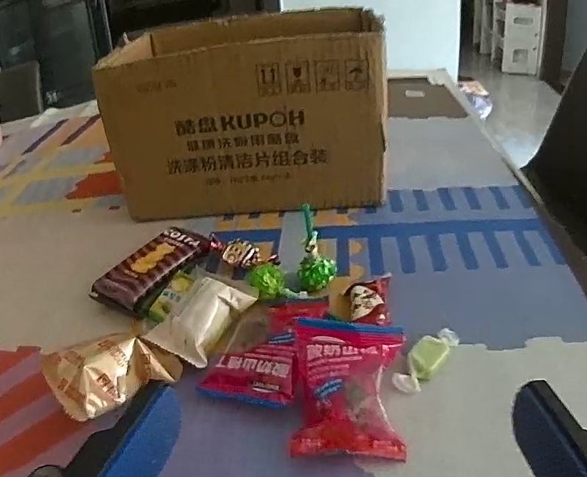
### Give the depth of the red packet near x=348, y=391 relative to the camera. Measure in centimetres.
20.3 centimetres.

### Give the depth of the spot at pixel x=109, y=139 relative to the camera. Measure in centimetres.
35.2 centimetres.

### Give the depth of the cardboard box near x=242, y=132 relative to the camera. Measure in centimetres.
34.3 centimetres.

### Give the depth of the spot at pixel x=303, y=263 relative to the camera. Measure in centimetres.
29.6 centimetres.

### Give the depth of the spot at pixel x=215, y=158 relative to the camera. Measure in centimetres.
35.8 centimetres.

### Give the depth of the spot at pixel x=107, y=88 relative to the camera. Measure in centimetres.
32.3 centimetres.

